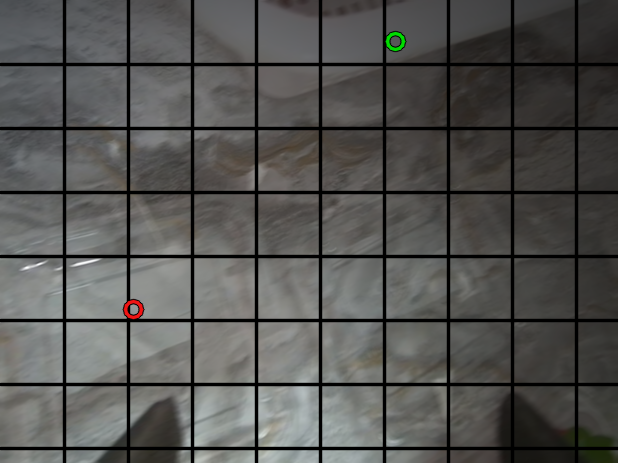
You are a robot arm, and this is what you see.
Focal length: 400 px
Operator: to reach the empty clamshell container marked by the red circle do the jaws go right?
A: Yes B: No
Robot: B
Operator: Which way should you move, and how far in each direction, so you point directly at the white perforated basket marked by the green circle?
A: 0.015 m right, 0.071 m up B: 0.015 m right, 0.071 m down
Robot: A
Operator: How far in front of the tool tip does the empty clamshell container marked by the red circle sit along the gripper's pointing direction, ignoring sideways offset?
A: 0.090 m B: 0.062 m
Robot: B
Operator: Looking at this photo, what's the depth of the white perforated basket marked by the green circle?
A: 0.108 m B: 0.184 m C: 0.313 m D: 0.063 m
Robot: A
